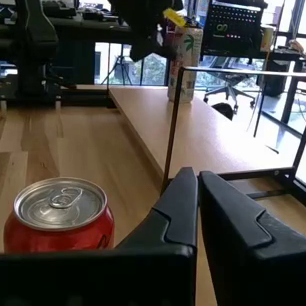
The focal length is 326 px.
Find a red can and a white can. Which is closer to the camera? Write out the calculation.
Red can: pixel (63, 216), depth: about 18.3 cm
White can: pixel (188, 51), depth: about 65.3 cm
Comparison: 18.3 < 65.3
Closer to the camera: red can
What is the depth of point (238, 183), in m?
0.491
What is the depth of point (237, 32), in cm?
244.6
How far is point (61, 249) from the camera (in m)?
0.172
